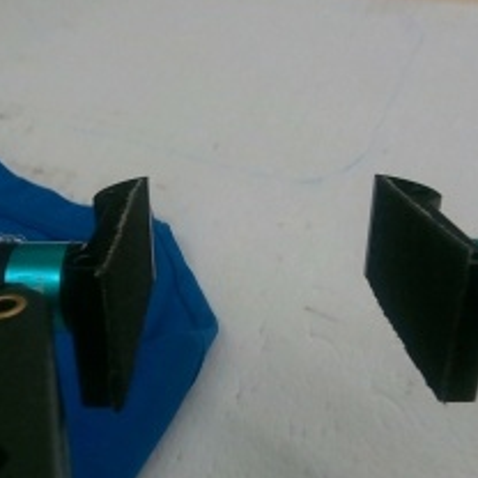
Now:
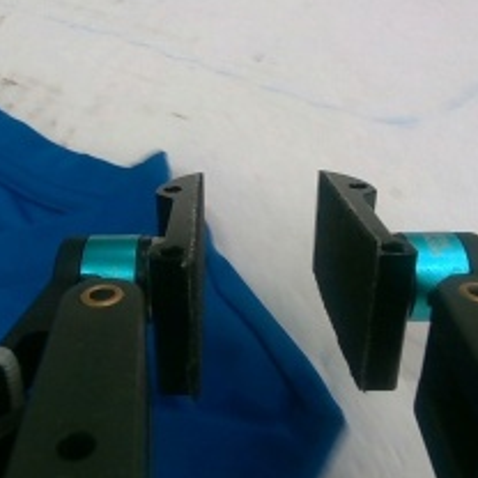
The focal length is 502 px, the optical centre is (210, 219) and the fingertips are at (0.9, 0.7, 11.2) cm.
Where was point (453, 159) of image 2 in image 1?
[346, 203]
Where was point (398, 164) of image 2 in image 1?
[310, 208]
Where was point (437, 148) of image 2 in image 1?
[335, 197]
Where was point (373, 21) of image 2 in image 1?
[294, 119]
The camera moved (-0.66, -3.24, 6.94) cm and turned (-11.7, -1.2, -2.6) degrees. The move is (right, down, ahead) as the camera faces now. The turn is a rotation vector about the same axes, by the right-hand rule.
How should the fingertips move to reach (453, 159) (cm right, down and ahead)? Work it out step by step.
Same point in image 1: (346, 203)
Lens distortion: small
Corrected for the turn = (346, 203) rotated by (11.7, 1.2, 2.6) degrees = (364, 105)
Shift in x = 364 − 453 = -89 px
Pixels from centre = 364 − 210 = 154 px
Depth = (focal length × move right − pixels from centre × move ahead) / shift = (502 × (-0.66) − 154 × 6.94) / (-89) = (-331.32 − 1068.76) / (-89) = -1400.08 / (-89) = 15.7 cm
Right of the camera = (x − centre x) × depth / focal length = (453 − 210) × 15.7 / 502 = 7.6 cm
Down from the camera = (y − centre y) × depth / focal length = (159 − 219) × 15.7 / 502 = -1.9 cm
From the fingertips = (right, down, depth) − fingertips = (7.6, -1.9, 15.7) − (0.9, 0.7, 11.2) = (6.7, -2.6, 4.5) cm
Between the fingers? no
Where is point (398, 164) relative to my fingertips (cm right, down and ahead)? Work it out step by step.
Same point in image 1: (310, 208)
Lens distortion: small
Corrected for the turn = (310, 208) rotated by (11.7, 1.2, 2.6) degrees = (326, 108)
Shift in x = 326 − 398 = -72 px
Pixels from centre = 326 − 210 = 116 px
Depth = (focal length × move right − pixels from centre × move ahead) / shift = (502 × (-0.66) − 116 × 6.94) / (-72) = (-331.32 − 805.04) / (-72) = -1136.36 / (-72) = 15.8 cm
Right of the camera = (x − centre x) × depth / focal length = (398 − 210) × 15.8 / 502 = 5.9 cm
Down from the camera = (y − centre y) × depth / focal length = (164 − 219) × 15.8 / 502 = -1.7 cm
From the fingertips = (right, down, depth) − fingertips = (5.9, -1.7, 15.8) − (0.9, 0.7, 11.2) = (5.0, -2.4, 4.6) cm
Between the fingers? no
